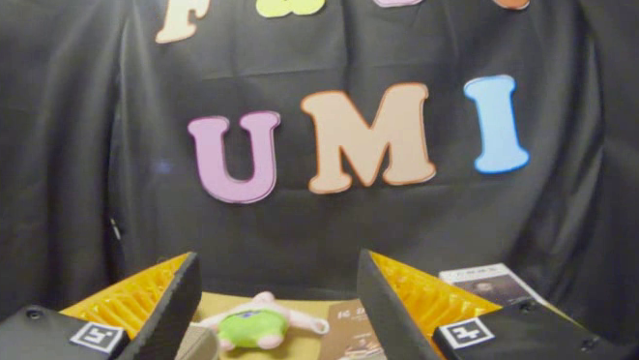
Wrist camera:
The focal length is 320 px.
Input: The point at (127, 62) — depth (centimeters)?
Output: Around 93.0 cm
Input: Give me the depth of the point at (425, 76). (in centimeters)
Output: Around 83.8 cm
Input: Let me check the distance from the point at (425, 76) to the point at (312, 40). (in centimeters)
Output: Around 36.7 cm
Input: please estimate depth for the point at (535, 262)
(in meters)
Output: Around 0.776 m
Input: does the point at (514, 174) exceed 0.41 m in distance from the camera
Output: Yes
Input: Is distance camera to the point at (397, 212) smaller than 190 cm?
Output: Yes
